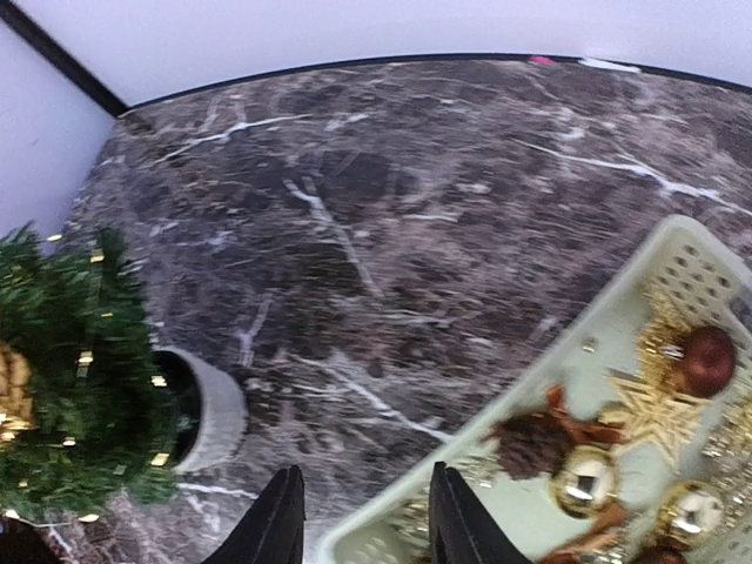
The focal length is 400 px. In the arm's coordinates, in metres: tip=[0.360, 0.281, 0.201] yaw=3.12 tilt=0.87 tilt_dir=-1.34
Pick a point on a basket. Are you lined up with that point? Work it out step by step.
Basket: at (706, 281)
Where the gripper would land, going straight down: (445, 454)
Gap right in the image ≈ 0.184 m
Gap up in the image ≈ 0.084 m
Image right, in the arm's axes = (cos(yaw), sin(yaw)) = (cos(3.12), sin(3.12)) = (-1.000, 0.022)
Image up, in the arm's axes = (-sin(yaw), cos(yaw)) = (-0.022, -1.000)
Move = gap right · image right + gap up · image up = 0.184 · (-1.000, 0.022) + 0.084 · (-0.022, -1.000) = (-0.186, -0.080) m
Target = tip + move = (0.360, 0.281) + (-0.186, -0.080) = (0.174, 0.201) m
Distance to move = √((-0.186)² + (-0.080)²) = 0.202 m
Lined up (within 0.02 m)? 0.202 ≥ 0.02, so no
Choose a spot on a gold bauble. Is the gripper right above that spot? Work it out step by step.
Gold bauble: at (585, 484)
Where the gripper would land, going straight down: (445, 454)
Gap right in the image ≈ 0.091 m
Gap up in the image ≈ -0.026 m
Image right, in the arm's axes = (cos(yaw), sin(yaw)) = (cos(3.12), sin(3.12)) = (-1.000, 0.022)
Image up, in the arm's axes = (-sin(yaw), cos(yaw)) = (-0.022, -1.000)
Move = gap right · image right + gap up · image up = 0.091 · (-1.000, 0.022) + (-0.026) · (-0.022, -1.000) = (-0.090, 0.028) m
Target = tip + move = (0.360, 0.281) + (-0.090, 0.028) = (0.270, 0.309) m
Distance to move = √((-0.090)² + 0.028²) = 0.094 m
Lined up (within 0.02 m)? 0.094 ≥ 0.02, so no
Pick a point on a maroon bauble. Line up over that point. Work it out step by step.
Maroon bauble: at (709, 361)
Where the gripper would land, going straight down: (445, 454)
Gap right in the image ≈ 0.182 m
Gap up in the image ≈ 0.036 m
Image right, in the arm's axes = (cos(yaw), sin(yaw)) = (cos(3.12), sin(3.12)) = (-1.000, 0.022)
Image up, in the arm's axes = (-sin(yaw), cos(yaw)) = (-0.022, -1.000)
Move = gap right · image right + gap up · image up = 0.182 · (-1.000, 0.022) + 0.036 · (-0.022, -1.000) = (-0.183, -0.032) m
Target = tip + move = (0.360, 0.281) + (-0.183, -0.032) = (0.177, 0.249) m
Distance to move = √((-0.183)² + (-0.032)²) = 0.186 m
Lined up already (within 0.02 m)? 0.186 ≥ 0.02, so no
